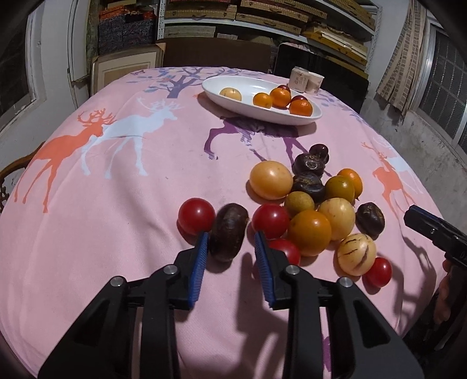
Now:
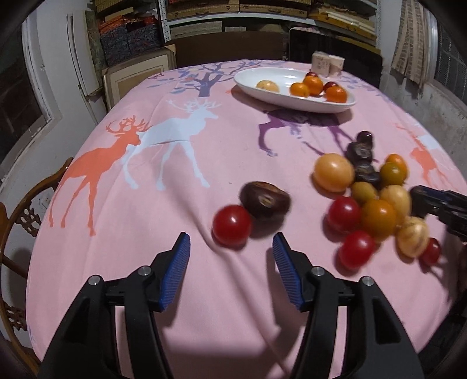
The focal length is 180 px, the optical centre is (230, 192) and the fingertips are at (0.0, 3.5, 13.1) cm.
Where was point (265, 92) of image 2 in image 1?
[226, 99]
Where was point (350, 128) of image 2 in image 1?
[307, 141]
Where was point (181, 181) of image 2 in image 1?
[124, 172]
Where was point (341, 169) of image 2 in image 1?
[277, 177]
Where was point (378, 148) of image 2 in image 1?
[334, 163]
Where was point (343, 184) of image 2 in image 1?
[277, 191]
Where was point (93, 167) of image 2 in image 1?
[58, 152]
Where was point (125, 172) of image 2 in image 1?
[82, 160]
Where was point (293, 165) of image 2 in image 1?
[232, 169]
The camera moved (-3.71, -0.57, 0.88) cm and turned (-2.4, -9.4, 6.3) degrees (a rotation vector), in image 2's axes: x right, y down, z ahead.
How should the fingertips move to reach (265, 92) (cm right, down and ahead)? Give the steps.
In image 1: (226, 99)
Lens distortion: too large to triangulate
Estimated depth ≈ 23.9 cm
Right of the camera ≈ 5.3 cm
Down from the camera ≈ -15.2 cm
From the fingertips = (right, down, depth) - fingertips = (5.3, -15.2, 23.9) - (0.0, 3.5, 13.1) = (5.3, -18.7, 10.8) cm
Is that point where the fingertips would close? no
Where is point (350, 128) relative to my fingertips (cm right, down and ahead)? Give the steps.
In image 1: (307, 141)
Lens distortion: too large to triangulate
Estimated depth ≈ 23.9 cm
Right of the camera ≈ 20.1 cm
Down from the camera ≈ -10.7 cm
From the fingertips = (right, down, depth) - fingertips = (20.1, -10.7, 23.9) - (0.0, 3.5, 13.1) = (20.1, -14.2, 10.8) cm
Is that point where the fingertips would close? no
